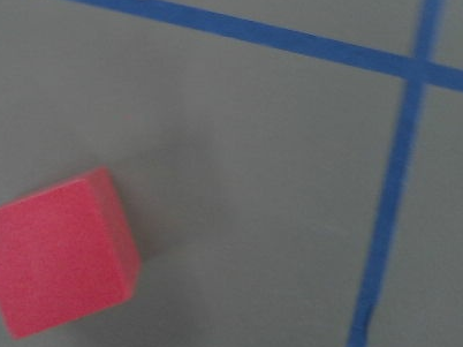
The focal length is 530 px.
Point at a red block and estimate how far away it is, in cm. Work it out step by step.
Pixel: (57, 251)
Edges: (36, 193), (82, 315)
Size in pixels = √((82 - 36)² + (315 - 193)²) = 130 px
Actual size ≈ 4.7 cm
Distance = focal length · actual size / size in pixels = 530 · 4.7 / 130 = 19.2 cm
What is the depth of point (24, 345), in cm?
24.9
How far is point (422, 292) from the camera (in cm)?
24.7
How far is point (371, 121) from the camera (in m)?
0.245
